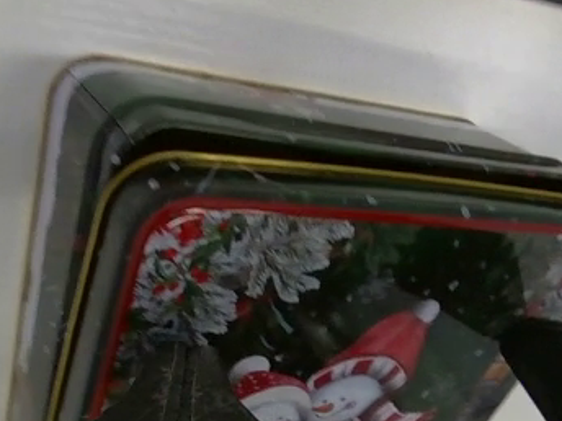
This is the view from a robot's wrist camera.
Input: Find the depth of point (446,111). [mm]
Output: 250 mm
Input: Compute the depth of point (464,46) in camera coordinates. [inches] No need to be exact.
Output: 9 in
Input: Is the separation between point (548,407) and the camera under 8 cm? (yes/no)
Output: No
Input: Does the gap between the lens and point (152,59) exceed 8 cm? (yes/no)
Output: Yes
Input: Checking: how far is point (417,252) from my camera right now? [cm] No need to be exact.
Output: 17 cm
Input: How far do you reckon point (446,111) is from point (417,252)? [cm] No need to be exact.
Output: 10 cm
